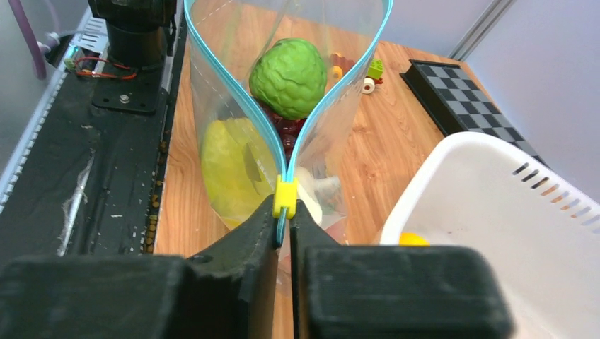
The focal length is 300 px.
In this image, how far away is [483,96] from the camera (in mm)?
642

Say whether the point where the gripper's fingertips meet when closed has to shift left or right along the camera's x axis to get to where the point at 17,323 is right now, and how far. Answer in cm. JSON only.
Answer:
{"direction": "left", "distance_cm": 2.2}

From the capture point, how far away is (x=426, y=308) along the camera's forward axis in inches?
1.20

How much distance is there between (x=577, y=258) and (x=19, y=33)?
2.347ft

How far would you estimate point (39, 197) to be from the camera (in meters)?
0.280

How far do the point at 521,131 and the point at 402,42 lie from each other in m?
0.358

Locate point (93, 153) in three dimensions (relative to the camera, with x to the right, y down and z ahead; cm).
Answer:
(-21.8, -1.5, 32.2)

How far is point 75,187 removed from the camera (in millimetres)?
295

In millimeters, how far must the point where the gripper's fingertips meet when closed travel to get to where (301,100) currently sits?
137

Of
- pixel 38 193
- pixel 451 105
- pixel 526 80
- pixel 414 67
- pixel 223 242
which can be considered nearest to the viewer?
pixel 223 242

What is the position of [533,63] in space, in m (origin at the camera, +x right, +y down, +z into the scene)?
(0.528, -0.234, 0.671)

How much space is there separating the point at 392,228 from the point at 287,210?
0.375ft

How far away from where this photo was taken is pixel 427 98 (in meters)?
0.601

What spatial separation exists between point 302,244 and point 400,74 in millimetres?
651

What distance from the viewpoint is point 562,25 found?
62.4cm

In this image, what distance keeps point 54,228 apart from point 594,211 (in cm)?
51.9

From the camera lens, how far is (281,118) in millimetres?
275

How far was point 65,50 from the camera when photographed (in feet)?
1.297

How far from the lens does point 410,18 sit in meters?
0.742

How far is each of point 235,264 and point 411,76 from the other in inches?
25.64

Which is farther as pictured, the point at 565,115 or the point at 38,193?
the point at 565,115

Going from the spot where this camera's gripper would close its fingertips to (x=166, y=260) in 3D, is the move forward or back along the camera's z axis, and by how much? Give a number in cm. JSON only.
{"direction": "back", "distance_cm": 11.5}

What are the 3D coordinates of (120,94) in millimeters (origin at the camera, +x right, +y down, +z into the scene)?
(-219, -91, 374)

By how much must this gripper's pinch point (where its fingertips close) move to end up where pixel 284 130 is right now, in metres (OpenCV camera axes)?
(-0.006, -0.051, 0.120)

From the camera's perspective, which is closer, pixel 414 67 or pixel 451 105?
pixel 451 105

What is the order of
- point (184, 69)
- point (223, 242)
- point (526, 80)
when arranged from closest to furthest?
point (223, 242) → point (184, 69) → point (526, 80)
